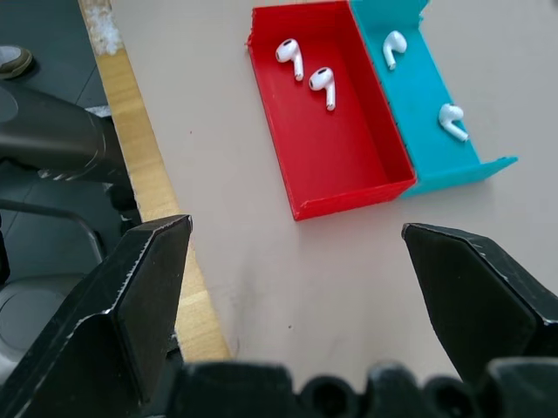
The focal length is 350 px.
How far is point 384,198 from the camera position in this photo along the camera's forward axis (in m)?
0.228

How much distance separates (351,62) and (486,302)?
0.758ft

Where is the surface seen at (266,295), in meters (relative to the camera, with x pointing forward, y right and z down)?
(0.213, -0.005, 0.054)

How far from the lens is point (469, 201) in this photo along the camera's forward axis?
0.806ft

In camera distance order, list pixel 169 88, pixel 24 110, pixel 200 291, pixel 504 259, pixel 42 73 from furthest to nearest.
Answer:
pixel 42 73, pixel 24 110, pixel 169 88, pixel 200 291, pixel 504 259

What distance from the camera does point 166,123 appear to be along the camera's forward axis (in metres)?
0.243

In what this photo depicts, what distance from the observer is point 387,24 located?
0.282 metres

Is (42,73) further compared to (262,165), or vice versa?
(42,73)

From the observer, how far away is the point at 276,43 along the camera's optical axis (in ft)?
0.880

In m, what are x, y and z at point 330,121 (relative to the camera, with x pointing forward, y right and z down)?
(0.254, 0.042, -0.064)

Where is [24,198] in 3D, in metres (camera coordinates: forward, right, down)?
(0.936, -0.690, -0.028)

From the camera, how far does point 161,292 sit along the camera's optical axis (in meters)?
0.076

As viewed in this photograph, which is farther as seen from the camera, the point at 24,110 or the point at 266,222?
the point at 24,110

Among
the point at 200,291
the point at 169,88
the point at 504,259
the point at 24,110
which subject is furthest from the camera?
the point at 24,110

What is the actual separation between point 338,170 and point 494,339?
0.598 feet

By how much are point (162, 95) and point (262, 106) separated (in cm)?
7.4

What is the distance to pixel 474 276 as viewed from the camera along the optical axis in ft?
0.235

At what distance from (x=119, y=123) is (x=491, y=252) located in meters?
0.239

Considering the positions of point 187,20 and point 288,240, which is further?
point 187,20

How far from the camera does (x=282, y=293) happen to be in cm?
21.4

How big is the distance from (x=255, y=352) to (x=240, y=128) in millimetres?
151

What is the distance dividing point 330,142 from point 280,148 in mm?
38

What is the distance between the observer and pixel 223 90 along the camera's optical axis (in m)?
0.256
